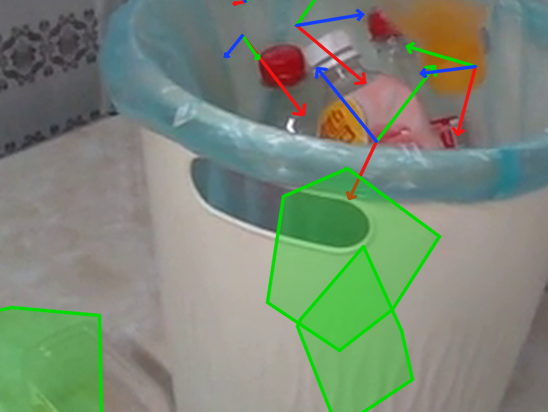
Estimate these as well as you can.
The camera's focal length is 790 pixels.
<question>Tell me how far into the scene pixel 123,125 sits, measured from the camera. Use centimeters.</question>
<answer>92.6 centimetres</answer>
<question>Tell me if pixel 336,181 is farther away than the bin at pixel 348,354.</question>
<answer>no</answer>
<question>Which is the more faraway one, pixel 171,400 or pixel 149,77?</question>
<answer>pixel 171,400</answer>
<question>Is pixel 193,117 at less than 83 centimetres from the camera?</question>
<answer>yes</answer>
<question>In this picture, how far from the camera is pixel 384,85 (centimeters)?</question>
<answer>45.9 centimetres</answer>
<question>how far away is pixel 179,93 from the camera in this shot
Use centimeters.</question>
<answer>34.9 centimetres</answer>
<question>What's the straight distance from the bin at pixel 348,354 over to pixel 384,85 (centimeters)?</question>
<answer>16.2 centimetres</answer>
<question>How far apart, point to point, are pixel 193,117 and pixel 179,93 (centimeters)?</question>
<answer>1.8 centimetres</answer>
